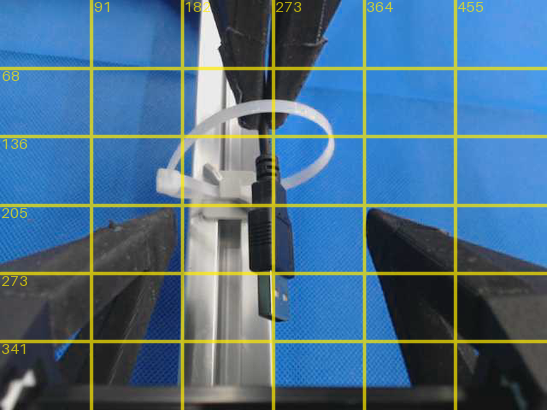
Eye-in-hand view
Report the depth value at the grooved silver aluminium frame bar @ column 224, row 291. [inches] 7.1
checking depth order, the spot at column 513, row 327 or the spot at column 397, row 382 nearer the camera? spot at column 513, row 327
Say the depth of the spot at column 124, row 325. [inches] 4.8
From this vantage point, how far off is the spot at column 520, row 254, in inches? 9.4
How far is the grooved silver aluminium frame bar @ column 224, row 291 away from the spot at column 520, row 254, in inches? 5.5
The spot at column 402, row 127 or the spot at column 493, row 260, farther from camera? spot at column 402, row 127
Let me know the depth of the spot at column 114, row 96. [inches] 9.9
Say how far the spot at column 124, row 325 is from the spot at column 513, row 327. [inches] 3.2
